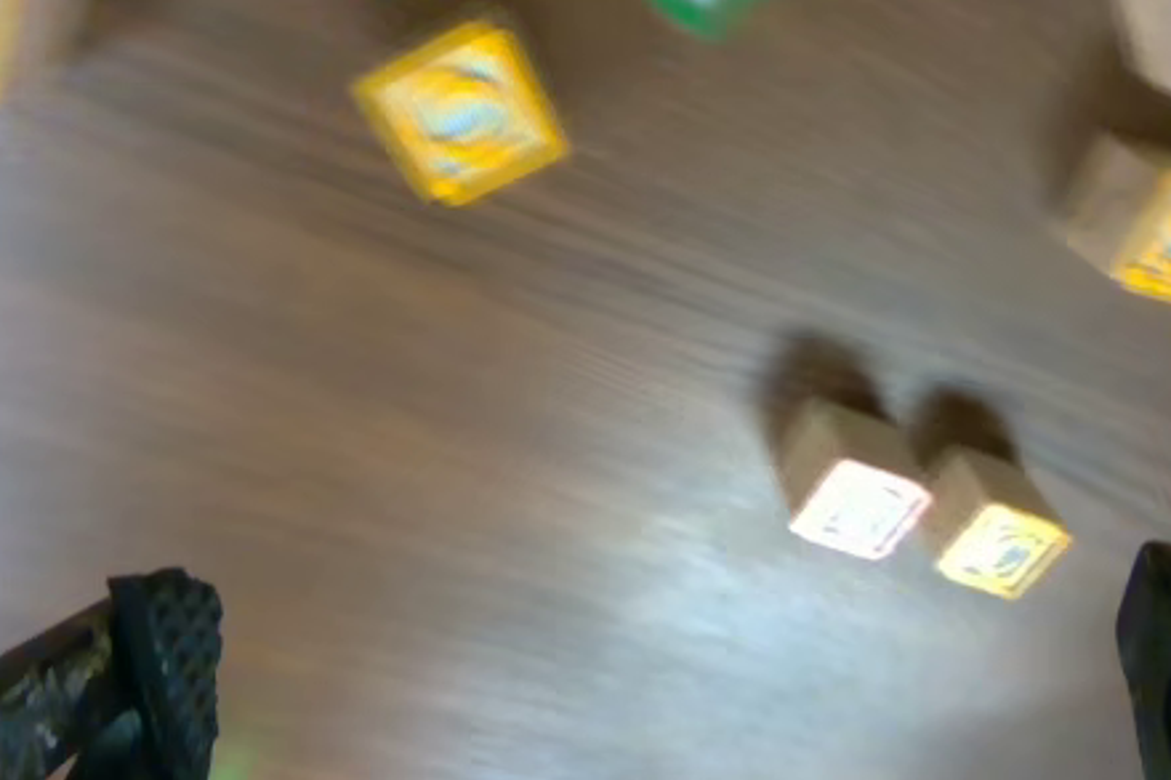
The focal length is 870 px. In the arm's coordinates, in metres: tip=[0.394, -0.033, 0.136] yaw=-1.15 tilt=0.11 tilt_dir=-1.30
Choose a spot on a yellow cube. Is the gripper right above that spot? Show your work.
Yellow cube: pixel (456, 105)
Going straight down, the gripper lands at: (577, 181)
Error right in the image ≈ -0.026 m
Error up in the image ≈ 0.027 m
Image right, in the arm's axes = (cos(yaw), sin(yaw)) = (cos(-1.15), sin(-1.15)) = (0.408, -0.913)
Image up, in the arm's axes = (-sin(yaw), cos(yaw)) = (0.913, 0.408)
Move = error right · image right + error up · image up = -0.026 · (0.408, -0.913) + 0.027 · (0.913, 0.408) = (0.014, 0.035) m
Goal = tip + move = (0.394, -0.033) + (0.014, 0.035) = (0.408, 0.002) m
Distance to move = √(0.014² + 0.035²) = 0.038 m
Lined up (within 0.02 m)? 0.038 ≥ 0.02, so no
